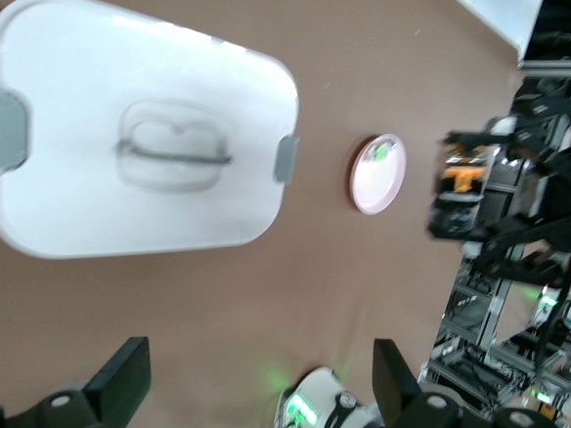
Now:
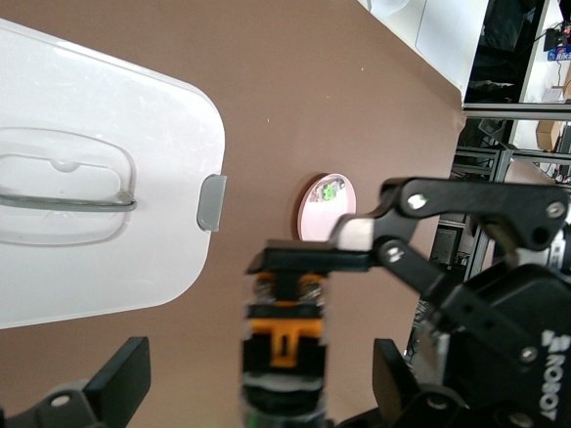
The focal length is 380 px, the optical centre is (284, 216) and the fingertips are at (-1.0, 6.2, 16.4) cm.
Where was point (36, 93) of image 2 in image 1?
[162, 72]
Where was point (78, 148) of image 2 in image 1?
[189, 114]
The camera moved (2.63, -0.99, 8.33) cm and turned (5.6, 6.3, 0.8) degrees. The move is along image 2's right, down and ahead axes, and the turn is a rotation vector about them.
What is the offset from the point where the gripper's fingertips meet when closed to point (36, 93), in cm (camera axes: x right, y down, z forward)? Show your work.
In image 1: (162, 72)
Lens distortion: small
Without the rotation = (162, 72) rotated by (-5.6, -6.3, -0.8) degrees = (117, 110)
Shift in x = 117 - 36 = 81 px
Pixels from centre = 117 - 284 = -167 px
Depth = (focal length × move right - pixels from centre × move ahead) / shift = (380 × 2.63 - (-167) × 8.33) / 81 = (999.4 - (-1391.11)) / 81 = 2390.51 / 81 = 29.5 cm
Right of the camera ≈ -19.5 cm
Down from the camera ≈ -9.7 cm
Offset = (right, down, depth) - fingertips = (-19.5, -9.7, 29.5) - (-1.0, 6.2, 16.4) = (-18.5, -15.9, 13.1) cm
Between the fingers? no
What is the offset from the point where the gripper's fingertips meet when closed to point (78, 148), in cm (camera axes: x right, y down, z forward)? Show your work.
In image 1: (189, 114)
Lens distortion: small
Without the rotation = (189, 114) rotated by (-5.6, -6.3, -0.8) degrees = (145, 152)
Shift in x = 145 - 78 = 67 px
Pixels from centre = 145 - 284 = -139 px
Depth = (focal length × move right - pixels from centre × move ahead) / shift = (380 × 2.63 - (-139) × 8.33) / 67 = (999.4 - (-1157.87)) / 67 = 2157.27 / 67 = 32.2 cm
Right of the camera = (x - centre x) × depth / focal length = (78 - 284) × 32.2 / 380 = -17.5 cm
Down from the camera = (y - centre y) × depth / focal length = (148 - 216) × 32.2 / 380 = -5.8 cm
Offset = (right, down, depth) - fingertips = (-17.5, -5.8, 32.2) - (-1.0, 6.2, 16.4) = (-16.5, -12.0, 15.8) cm
Between the fingers? no
